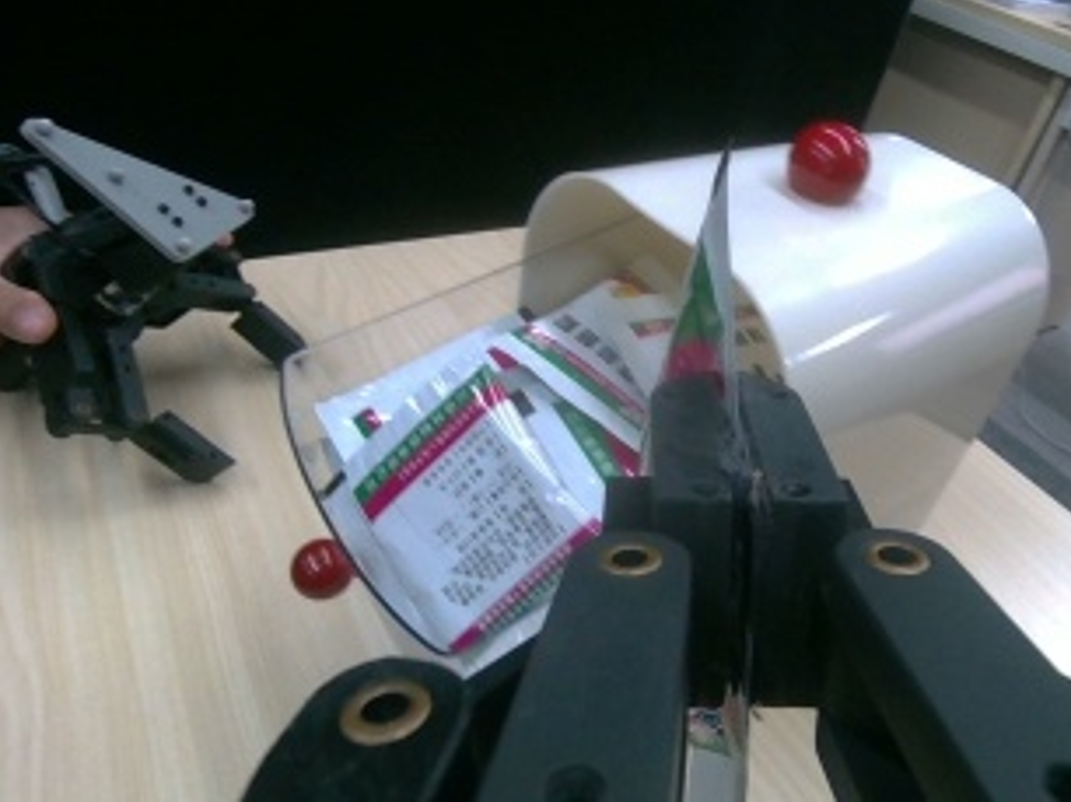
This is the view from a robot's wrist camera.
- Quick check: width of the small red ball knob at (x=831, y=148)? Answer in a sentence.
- That'd be about 2.4 cm.
